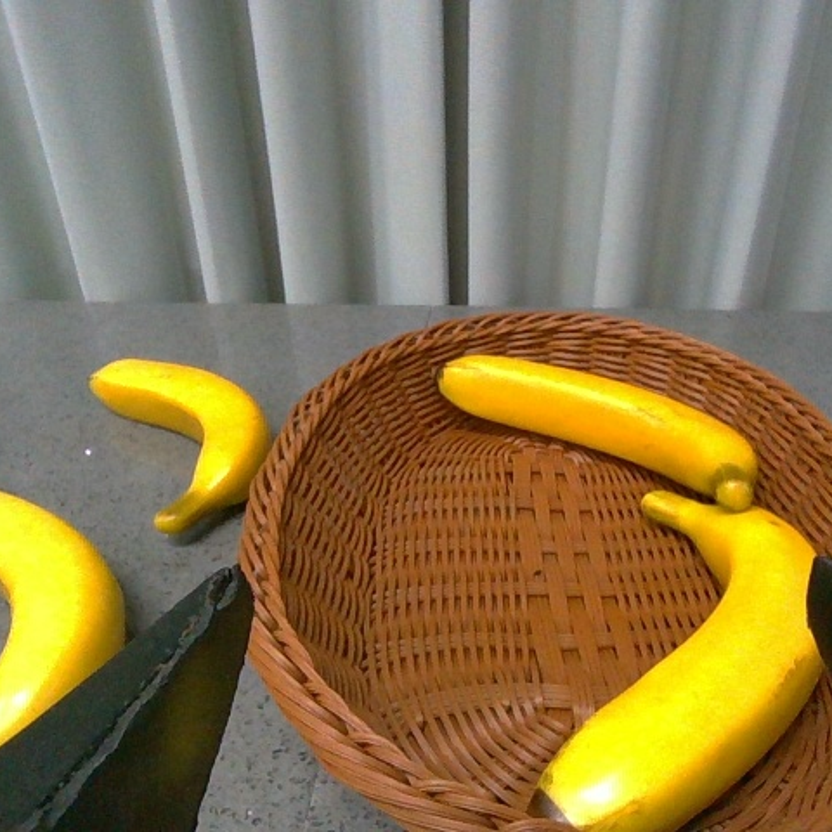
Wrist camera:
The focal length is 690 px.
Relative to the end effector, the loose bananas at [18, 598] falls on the left.
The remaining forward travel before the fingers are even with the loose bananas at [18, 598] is 11.8 centimeters.
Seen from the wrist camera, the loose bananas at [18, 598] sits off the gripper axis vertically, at 12.1 centimeters down.
